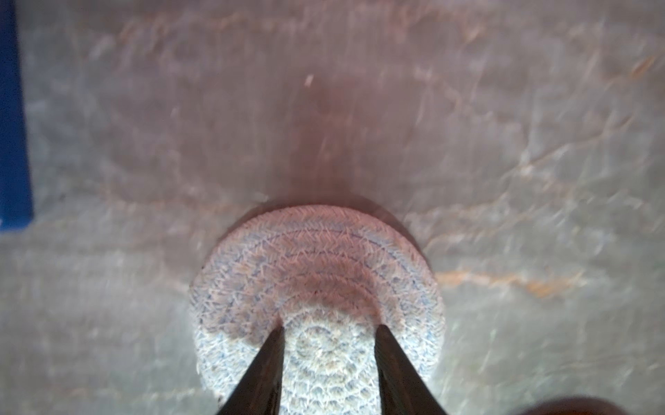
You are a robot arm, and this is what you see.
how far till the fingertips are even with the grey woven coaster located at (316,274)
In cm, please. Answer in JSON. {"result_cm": 0.9}
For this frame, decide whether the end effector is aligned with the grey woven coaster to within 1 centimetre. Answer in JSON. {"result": false}
